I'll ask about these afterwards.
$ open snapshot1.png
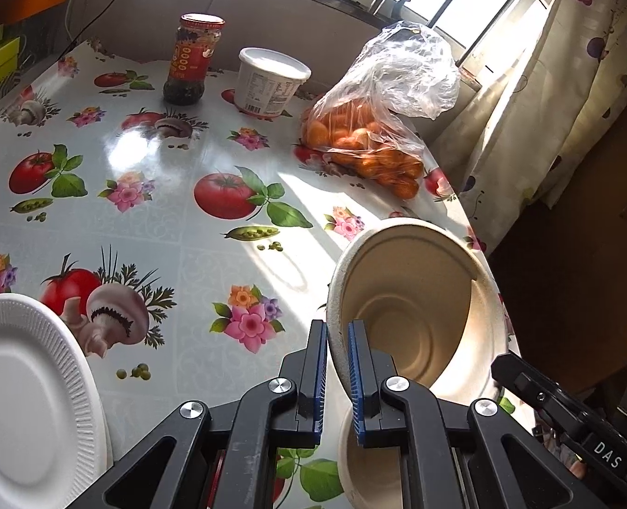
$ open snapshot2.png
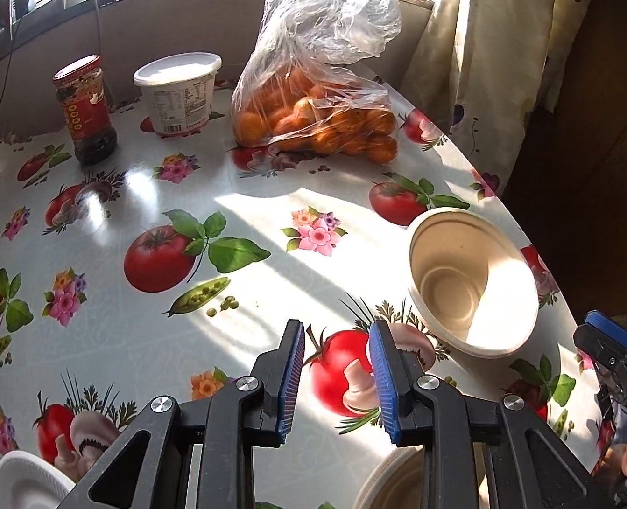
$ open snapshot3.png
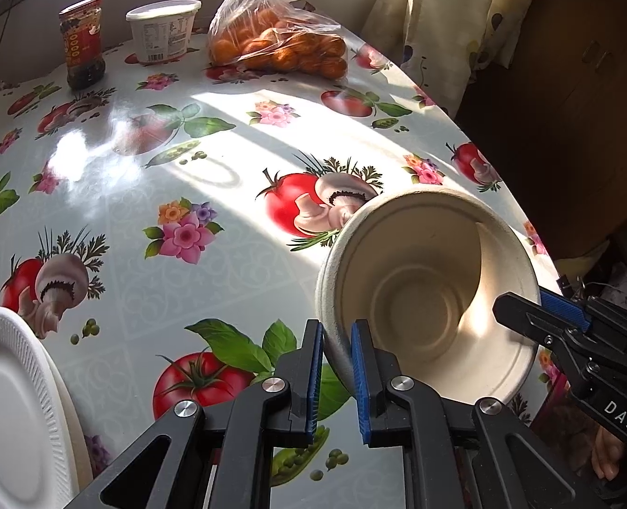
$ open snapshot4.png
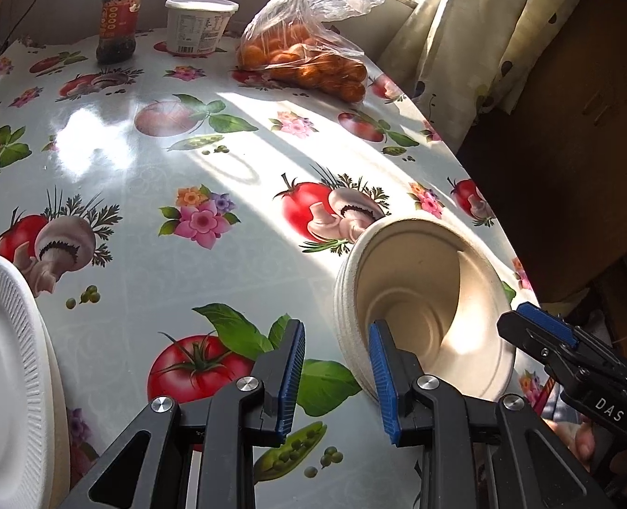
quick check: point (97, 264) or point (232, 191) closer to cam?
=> point (97, 264)
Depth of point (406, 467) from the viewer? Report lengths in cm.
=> 14.2 centimeters
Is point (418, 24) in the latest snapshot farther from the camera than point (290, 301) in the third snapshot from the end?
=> yep
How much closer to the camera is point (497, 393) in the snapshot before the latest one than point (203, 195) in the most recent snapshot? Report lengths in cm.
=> 8.5 centimeters
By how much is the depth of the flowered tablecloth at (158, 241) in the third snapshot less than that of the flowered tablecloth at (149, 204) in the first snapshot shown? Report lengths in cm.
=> 5.8 centimeters
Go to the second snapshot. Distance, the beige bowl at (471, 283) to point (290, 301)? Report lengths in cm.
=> 16.7 centimeters
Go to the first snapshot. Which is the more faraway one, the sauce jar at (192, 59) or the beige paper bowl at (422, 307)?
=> the sauce jar
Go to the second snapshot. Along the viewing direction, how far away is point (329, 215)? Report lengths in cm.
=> 27.5 centimeters
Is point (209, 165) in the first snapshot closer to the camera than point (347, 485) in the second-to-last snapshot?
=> nope
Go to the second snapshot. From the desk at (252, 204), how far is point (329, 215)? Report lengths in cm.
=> 7.6 centimeters
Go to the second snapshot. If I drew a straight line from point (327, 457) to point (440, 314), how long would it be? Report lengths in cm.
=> 14.6 centimeters
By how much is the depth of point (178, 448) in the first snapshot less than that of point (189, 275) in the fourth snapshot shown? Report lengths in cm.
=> 11.7 centimeters
